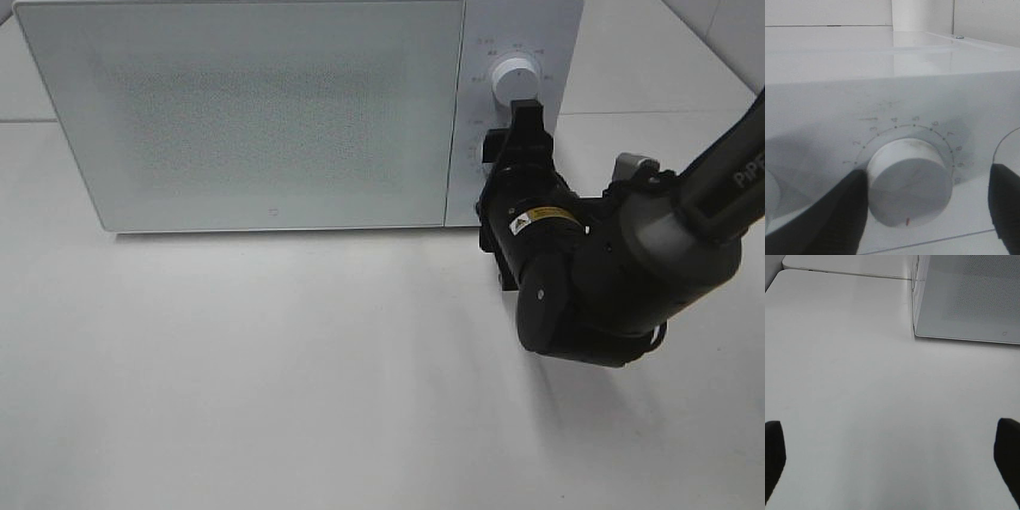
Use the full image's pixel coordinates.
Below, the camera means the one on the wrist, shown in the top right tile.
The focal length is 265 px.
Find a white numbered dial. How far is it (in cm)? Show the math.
Location: (908, 180)
Edges: (868, 183), (952, 181)
Span in pixels = sqrt((952 - 868)^2 + (183 - 181)^2) = 84 px
Physical span ≈ 3.6 cm
Depth = focal length * physical span / span in pixels = 265 * 3.6 / 84 = 11.4 cm
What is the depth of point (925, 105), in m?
0.116
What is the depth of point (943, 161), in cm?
12.8
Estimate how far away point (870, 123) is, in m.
0.113
